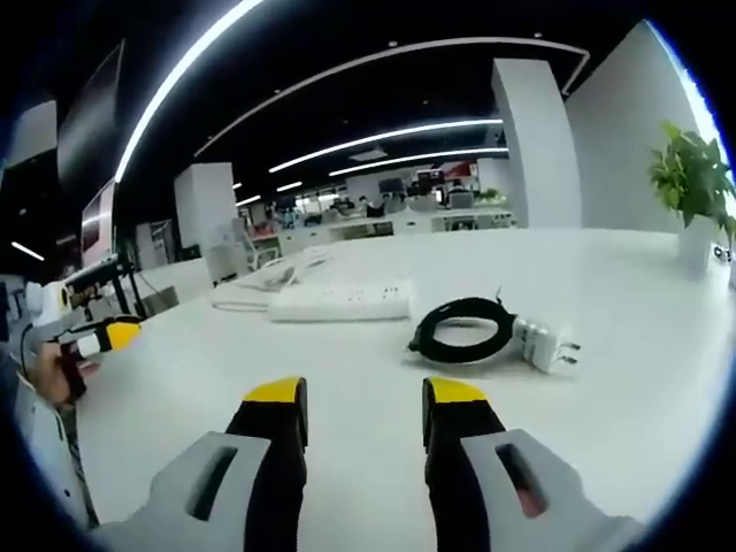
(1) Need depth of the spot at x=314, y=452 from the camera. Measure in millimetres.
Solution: 118 millimetres
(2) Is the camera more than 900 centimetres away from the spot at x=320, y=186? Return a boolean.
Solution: false
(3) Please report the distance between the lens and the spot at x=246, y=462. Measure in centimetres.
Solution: 4.4 centimetres
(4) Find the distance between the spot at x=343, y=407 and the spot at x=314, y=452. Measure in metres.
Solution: 0.046 metres
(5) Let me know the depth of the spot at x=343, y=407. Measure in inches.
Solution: 6.3 inches
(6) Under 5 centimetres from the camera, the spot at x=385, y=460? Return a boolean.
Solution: false
